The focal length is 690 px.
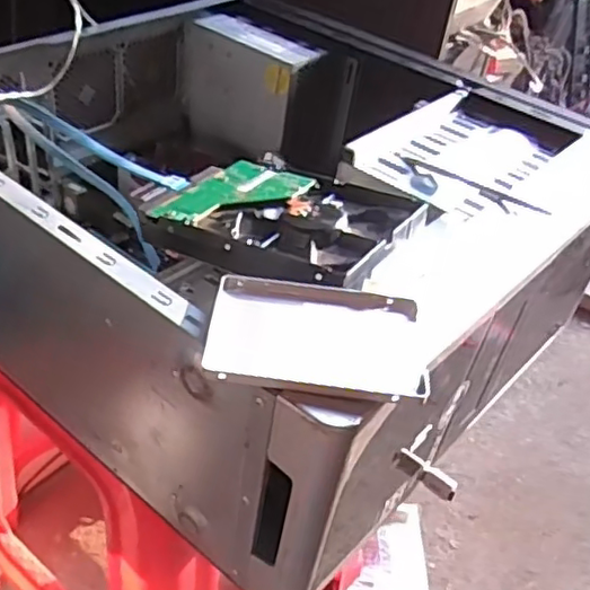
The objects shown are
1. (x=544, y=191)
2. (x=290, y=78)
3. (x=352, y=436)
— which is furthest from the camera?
(x=290, y=78)

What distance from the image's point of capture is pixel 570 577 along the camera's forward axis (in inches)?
38.34

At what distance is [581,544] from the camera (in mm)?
1025

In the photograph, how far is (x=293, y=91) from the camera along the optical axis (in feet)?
2.182

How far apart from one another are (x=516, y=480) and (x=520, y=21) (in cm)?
105.7

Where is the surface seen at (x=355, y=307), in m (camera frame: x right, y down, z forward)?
(0.031, 0.007, 0.358)

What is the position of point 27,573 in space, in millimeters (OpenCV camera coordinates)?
(-293, 304, 715)

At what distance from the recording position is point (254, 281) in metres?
0.358

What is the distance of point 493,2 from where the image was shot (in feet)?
4.446

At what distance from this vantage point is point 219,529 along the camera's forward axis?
40.7 centimetres

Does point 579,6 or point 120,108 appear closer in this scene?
point 120,108

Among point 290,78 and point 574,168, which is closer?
point 574,168

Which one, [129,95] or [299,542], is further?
[129,95]

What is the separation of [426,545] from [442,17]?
0.813 metres

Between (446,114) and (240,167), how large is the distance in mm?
205

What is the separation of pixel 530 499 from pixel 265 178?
0.829 m

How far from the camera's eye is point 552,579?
0.967 meters

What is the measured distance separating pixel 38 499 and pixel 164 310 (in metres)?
0.709

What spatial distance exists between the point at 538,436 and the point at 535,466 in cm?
7.2

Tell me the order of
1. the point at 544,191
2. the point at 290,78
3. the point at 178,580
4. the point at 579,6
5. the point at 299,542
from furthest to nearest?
the point at 579,6
the point at 290,78
the point at 178,580
the point at 544,191
the point at 299,542

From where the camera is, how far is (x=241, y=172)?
478 mm

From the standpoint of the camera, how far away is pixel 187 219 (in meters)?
0.420

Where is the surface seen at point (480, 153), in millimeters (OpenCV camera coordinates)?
(139, -105, 550)
